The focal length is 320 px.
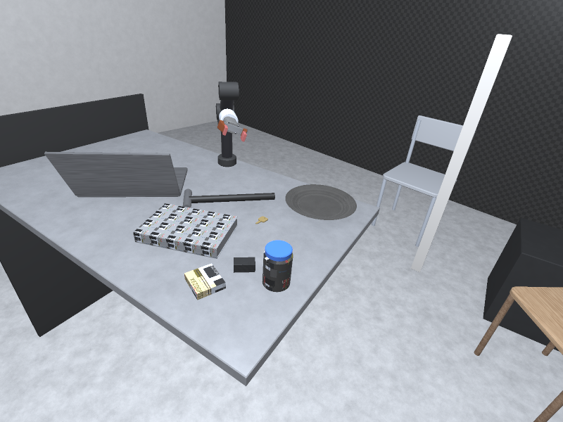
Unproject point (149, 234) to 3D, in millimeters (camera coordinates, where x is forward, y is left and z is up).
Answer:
(870, 360, -64)

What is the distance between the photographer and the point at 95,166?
95.3cm

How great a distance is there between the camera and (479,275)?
86.99 inches

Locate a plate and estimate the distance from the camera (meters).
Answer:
[321,202], 1.147 meters

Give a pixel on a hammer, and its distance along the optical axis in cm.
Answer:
(224, 198), 109.4 cm

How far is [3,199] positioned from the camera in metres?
1.032

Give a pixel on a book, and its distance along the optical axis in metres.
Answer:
(187, 230), 0.898 metres

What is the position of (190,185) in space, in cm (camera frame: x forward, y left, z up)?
(119.9, 34.3, 9.7)

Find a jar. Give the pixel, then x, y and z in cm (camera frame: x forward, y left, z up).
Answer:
(277,266), at (71.5, 0.9, -12.4)

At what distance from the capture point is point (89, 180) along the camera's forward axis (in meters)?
1.005

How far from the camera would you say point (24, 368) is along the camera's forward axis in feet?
4.746

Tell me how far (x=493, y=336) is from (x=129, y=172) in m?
2.002

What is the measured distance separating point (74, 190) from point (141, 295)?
538 millimetres

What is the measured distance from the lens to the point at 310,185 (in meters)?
1.214

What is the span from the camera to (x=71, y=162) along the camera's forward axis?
929mm

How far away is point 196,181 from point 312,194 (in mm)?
447

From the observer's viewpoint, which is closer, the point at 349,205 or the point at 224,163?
the point at 349,205

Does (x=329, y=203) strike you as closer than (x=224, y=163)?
Yes

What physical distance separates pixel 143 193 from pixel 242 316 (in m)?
0.621

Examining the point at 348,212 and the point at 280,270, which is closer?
the point at 280,270

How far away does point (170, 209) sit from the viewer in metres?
0.986
